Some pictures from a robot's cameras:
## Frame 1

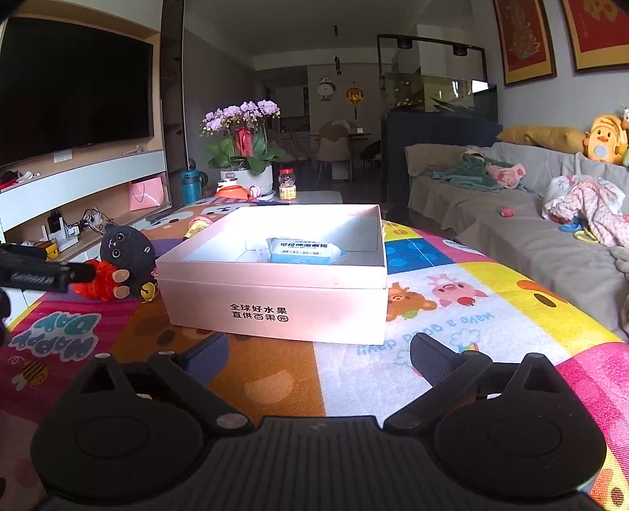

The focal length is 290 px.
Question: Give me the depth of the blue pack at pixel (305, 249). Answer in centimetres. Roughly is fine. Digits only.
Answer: 28

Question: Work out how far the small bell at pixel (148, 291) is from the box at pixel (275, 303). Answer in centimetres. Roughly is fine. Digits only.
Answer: 18

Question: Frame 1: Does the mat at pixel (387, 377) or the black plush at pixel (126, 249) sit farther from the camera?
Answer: black plush

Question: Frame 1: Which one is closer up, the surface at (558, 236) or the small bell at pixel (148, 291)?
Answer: small bell at pixel (148, 291)

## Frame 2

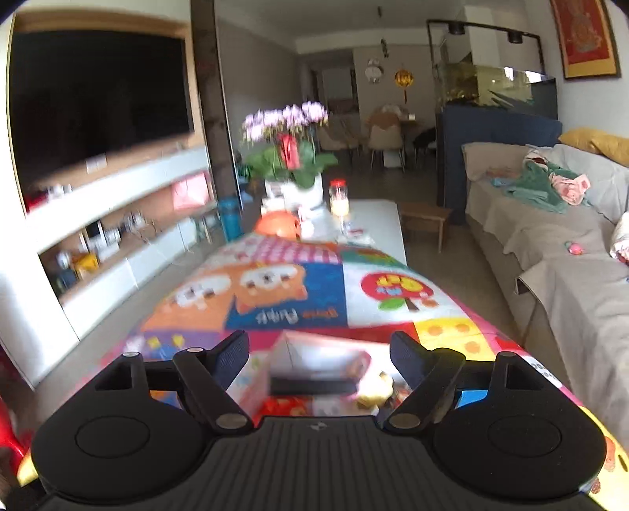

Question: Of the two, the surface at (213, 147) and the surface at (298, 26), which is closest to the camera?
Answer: surface at (213, 147)

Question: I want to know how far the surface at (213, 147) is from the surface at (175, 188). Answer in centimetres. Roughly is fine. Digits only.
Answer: 55

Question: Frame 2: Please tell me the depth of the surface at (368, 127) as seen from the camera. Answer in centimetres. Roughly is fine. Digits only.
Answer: 352

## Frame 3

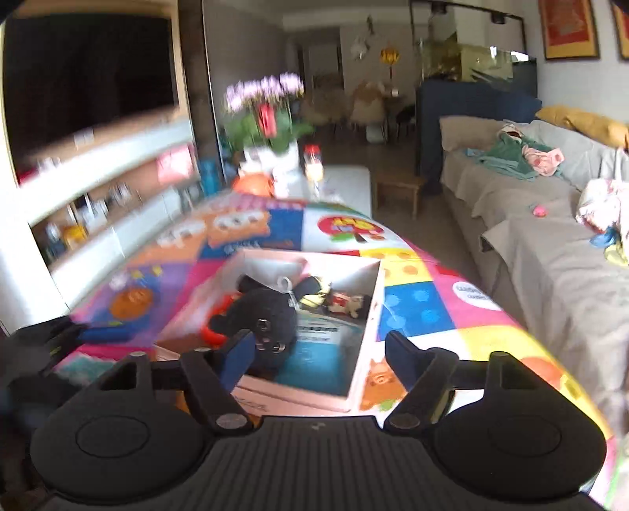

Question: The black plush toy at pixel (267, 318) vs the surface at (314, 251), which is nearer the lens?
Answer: black plush toy at pixel (267, 318)

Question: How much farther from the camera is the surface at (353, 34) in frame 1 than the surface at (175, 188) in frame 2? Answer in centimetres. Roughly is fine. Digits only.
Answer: 150

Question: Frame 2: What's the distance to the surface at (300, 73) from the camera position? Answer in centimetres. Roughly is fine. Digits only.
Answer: 448

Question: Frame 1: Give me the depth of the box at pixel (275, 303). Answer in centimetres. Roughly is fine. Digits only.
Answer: 22

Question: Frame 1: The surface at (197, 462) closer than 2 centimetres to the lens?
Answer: No.

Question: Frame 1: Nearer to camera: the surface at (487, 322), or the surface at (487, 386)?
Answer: surface at (487, 386)

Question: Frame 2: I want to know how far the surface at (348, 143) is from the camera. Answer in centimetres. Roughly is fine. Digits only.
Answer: 382

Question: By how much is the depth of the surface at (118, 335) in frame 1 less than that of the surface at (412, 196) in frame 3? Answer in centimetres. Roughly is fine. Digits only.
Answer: 151

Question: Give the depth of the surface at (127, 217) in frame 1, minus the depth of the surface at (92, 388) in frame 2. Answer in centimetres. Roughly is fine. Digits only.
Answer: 193

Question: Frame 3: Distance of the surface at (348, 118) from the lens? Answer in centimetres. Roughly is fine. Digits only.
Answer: 354

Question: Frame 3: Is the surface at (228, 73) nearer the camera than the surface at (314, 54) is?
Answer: Yes.

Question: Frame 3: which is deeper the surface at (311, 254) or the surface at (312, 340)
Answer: surface at (311, 254)

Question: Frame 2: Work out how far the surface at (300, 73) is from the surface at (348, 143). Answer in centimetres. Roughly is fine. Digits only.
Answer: 202

